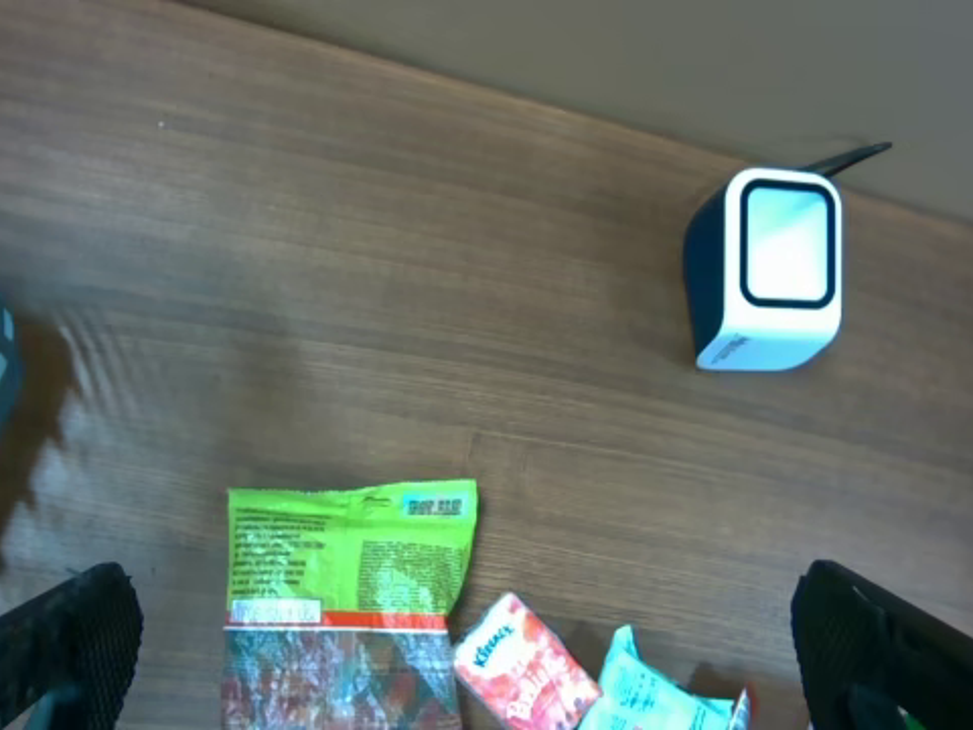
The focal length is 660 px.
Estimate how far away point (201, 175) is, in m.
0.456
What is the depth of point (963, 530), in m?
0.475
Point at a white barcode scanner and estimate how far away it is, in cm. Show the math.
Position in the image: (763, 240)
Endpoints: (690, 225), (840, 268)
Span in the image = sqrt((840 - 690)^2 + (268 - 225)^2) = 156 px
Real span ≈ 10.3 cm
Depth = focal length * real span / span in the image = 660 * 10.3 / 156 = 43.6 cm
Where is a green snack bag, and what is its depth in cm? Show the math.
Position in the image: (349, 558)
Endpoints: (228, 605), (451, 605)
Span in the image = 451 - 228 = 223 px
Real span ≈ 12.0 cm
Depth = focal length * real span / span in the image = 660 * 12.0 / 223 = 35.5 cm
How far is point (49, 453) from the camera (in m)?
0.378
